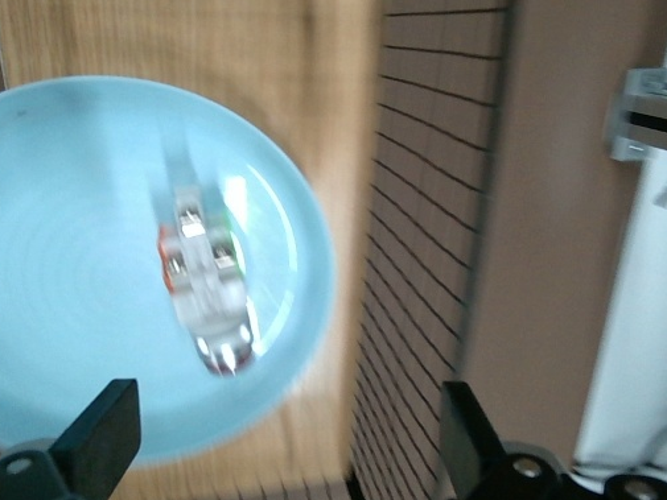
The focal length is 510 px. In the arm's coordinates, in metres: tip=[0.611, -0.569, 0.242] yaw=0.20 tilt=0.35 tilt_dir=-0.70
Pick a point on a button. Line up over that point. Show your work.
Button: at (208, 277)
Spot straight below the gripper: (262, 298)
Error right in the picture ≈ -0.022 m
Error up in the picture ≈ 0.016 m
Picture right, in the arm's axes = (cos(yaw), sin(yaw)) = (cos(0.20), sin(0.20)) = (0.980, 0.199)
Picture up, in the arm's axes = (-sin(yaw), cos(yaw)) = (-0.199, 0.980)
Move = error right * picture right + error up * picture up = -0.022 * (0.980, 0.199) + 0.016 * (-0.199, 0.980) = (-0.025, 0.011) m
New position = tip + move = (0.611, -0.569) + (-0.025, 0.011) = (0.586, -0.558) m
Length of the move = sqrt((-0.025)^2 + 0.011^2) = 0.027 m
Already lined up (within 0.02 m)? 0.027 >= 0.02, so no
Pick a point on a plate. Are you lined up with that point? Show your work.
Plate: at (15, 290)
Spot straight below the gripper: (262, 298)
Error right in the picture ≈ -0.102 m
Error up in the picture ≈ 0.014 m
Picture right, in the arm's axes = (cos(yaw), sin(yaw)) = (cos(0.20), sin(0.20)) = (0.980, 0.199)
Picture up, in the arm's axes = (-sin(yaw), cos(yaw)) = (-0.199, 0.980)
Move = error right * picture right + error up * picture up = -0.102 * (0.980, 0.199) + 0.014 * (-0.199, 0.980) = (-0.103, -0.007) m
New position = tip + move = (0.611, -0.569) + (-0.103, -0.007) = (0.508, -0.576) m
Length of the move = sqrt((-0.103)^2 + (-0.007)^2) = 0.103 m
Lined up (within 0.02 m)? 0.103 >= 0.02, so no
